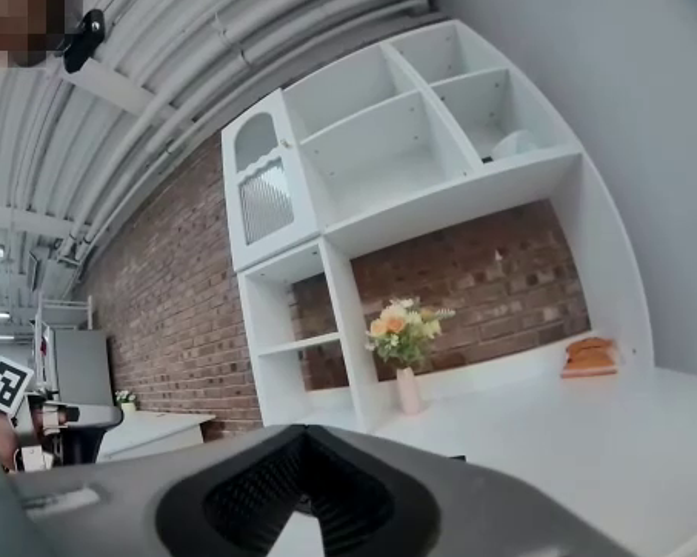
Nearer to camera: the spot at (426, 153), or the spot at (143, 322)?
the spot at (426, 153)

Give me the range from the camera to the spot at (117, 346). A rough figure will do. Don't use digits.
one hundred forty-five centimetres

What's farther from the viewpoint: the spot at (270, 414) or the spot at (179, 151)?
the spot at (179, 151)

